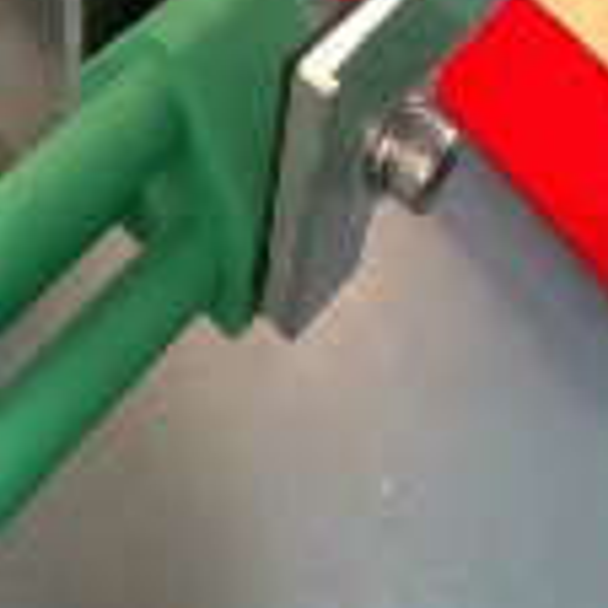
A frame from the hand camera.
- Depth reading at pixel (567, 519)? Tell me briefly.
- The distance between the lens and pixel (567, 519) is 9.5 inches.
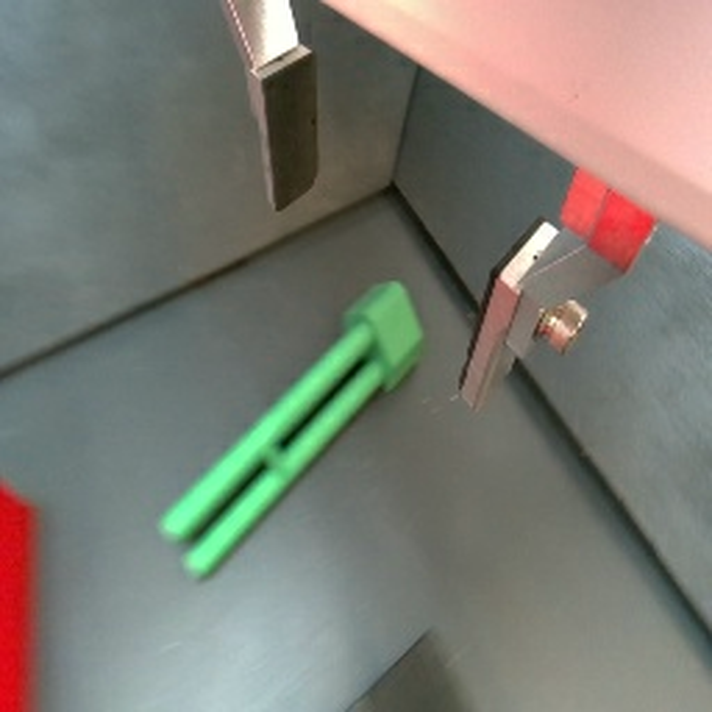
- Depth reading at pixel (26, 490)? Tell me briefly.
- The distance between the lens and pixel (26, 490) is 8.9 inches.
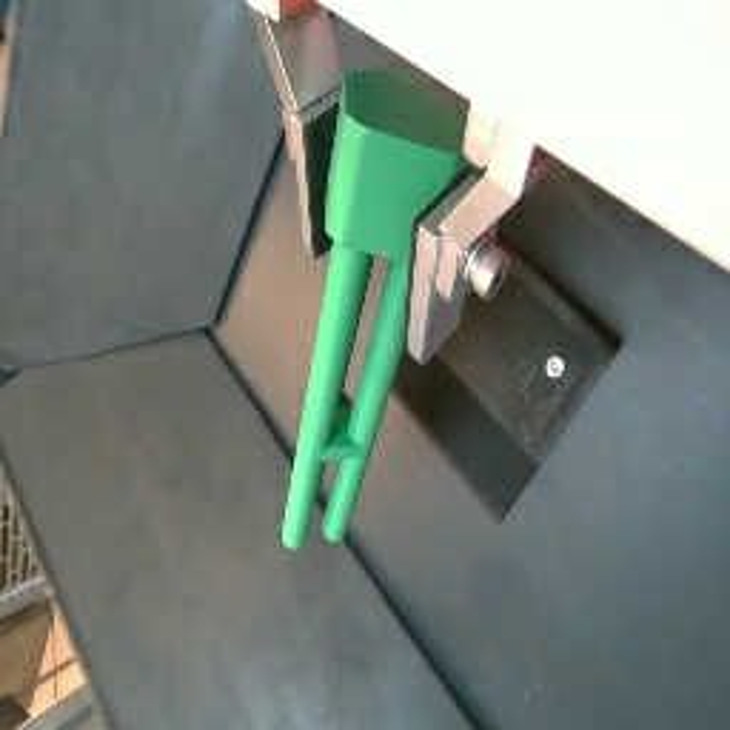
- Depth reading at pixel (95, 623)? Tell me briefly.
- The distance between the lens and pixel (95, 623) is 14.3 inches.
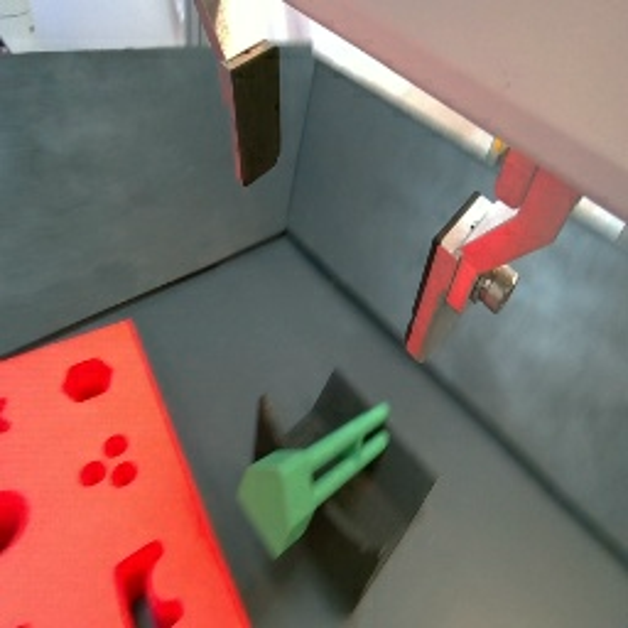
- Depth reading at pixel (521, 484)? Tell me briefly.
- The distance between the lens and pixel (521, 484) is 15.2 inches.
